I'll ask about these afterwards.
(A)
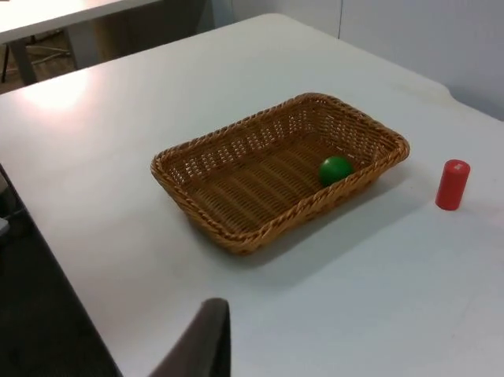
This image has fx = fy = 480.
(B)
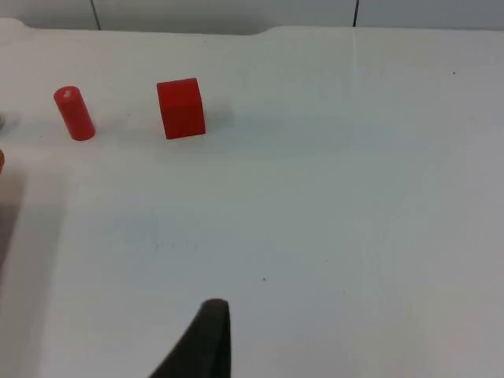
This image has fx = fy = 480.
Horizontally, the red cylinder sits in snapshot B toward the left.
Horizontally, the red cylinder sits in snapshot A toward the right.
